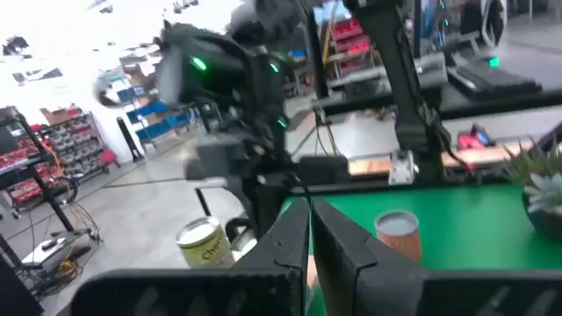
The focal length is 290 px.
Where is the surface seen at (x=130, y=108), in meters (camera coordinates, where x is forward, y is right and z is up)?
(5.533, -2.997, 1.021)

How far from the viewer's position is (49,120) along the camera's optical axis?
191.62 inches

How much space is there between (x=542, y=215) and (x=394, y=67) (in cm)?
30.7

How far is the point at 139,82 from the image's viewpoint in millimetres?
5484

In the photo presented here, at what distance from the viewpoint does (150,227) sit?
2815mm

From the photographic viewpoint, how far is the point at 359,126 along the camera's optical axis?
384.5cm

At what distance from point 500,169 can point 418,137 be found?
0.17 metres

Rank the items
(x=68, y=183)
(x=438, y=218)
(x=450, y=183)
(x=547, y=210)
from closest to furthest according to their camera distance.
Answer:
1. (x=547, y=210)
2. (x=438, y=218)
3. (x=450, y=183)
4. (x=68, y=183)

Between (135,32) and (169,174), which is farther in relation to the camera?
(135,32)

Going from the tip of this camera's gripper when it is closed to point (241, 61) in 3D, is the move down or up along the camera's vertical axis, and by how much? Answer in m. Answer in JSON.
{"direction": "up", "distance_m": 0.120}

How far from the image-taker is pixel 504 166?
1.832 ft

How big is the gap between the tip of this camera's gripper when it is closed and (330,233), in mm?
34

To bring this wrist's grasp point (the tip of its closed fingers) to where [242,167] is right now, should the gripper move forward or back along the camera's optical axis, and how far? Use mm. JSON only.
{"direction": "forward", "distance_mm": 159}

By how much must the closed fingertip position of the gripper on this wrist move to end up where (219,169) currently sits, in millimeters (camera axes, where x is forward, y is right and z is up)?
(155, -69, 10)

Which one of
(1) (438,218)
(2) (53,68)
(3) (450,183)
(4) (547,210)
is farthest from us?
(2) (53,68)

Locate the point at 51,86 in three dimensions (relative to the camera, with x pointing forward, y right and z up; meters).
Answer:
(4.836, -3.992, 1.274)

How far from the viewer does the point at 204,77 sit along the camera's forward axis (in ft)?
0.86

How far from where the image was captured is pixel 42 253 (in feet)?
8.45

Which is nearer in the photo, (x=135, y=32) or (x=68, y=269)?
(x=68, y=269)

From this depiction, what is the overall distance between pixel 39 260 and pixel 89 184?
2.98 metres

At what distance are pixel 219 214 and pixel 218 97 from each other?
2.50m

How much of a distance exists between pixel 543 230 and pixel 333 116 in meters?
0.74

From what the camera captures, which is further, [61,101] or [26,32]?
[61,101]

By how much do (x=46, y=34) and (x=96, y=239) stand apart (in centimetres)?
386.0

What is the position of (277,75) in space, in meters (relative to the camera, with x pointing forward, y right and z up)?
(0.307, -0.007, 0.092)

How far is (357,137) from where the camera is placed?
3476 millimetres

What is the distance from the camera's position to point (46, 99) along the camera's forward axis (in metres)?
4.82
